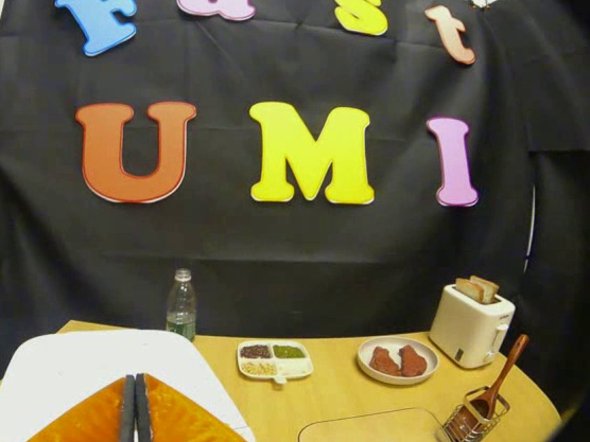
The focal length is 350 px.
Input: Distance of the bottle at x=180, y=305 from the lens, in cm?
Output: approx. 55.5 cm
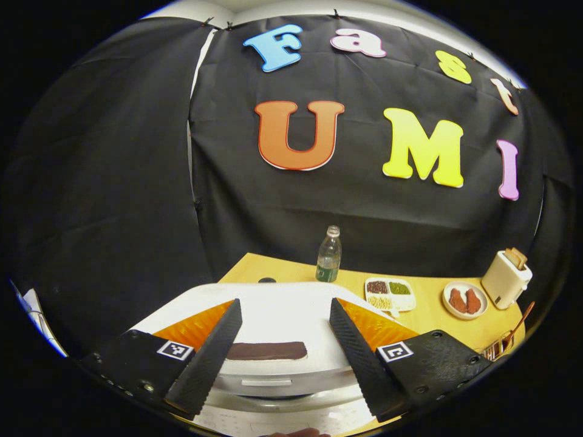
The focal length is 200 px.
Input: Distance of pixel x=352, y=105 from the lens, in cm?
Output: approx. 52.2 cm
